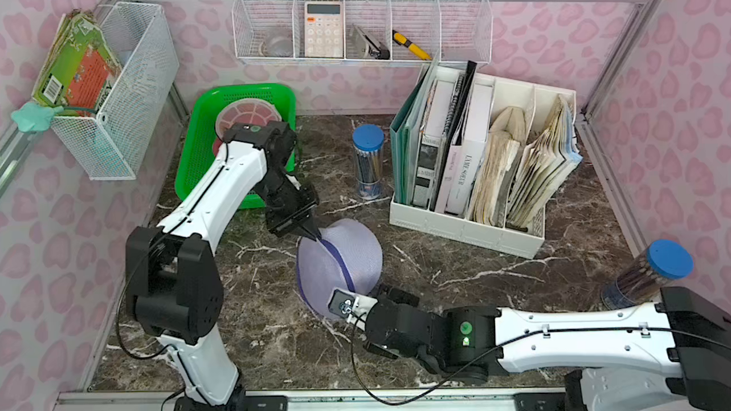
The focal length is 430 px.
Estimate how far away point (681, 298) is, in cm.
44.2
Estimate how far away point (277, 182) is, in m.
0.710
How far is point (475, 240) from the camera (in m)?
0.955
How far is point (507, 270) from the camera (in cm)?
93.2
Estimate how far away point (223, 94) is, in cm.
117.0
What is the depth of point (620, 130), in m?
1.148
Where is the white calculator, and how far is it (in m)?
(323, 20), 0.961 m
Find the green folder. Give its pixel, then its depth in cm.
(404, 125), 76.6 cm
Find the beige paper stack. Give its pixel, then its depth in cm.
(487, 205), 89.4 cm
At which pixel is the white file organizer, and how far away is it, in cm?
(486, 155), 87.1 cm
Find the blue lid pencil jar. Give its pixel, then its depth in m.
(368, 139), 0.904 m
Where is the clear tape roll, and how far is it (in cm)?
(279, 46), 95.3 cm
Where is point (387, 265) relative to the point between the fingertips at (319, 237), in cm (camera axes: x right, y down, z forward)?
13.6, 8.5, 12.0
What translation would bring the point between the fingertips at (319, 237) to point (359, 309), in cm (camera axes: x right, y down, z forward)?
7.9, 6.2, -19.7
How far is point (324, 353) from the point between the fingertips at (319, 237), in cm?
22.6
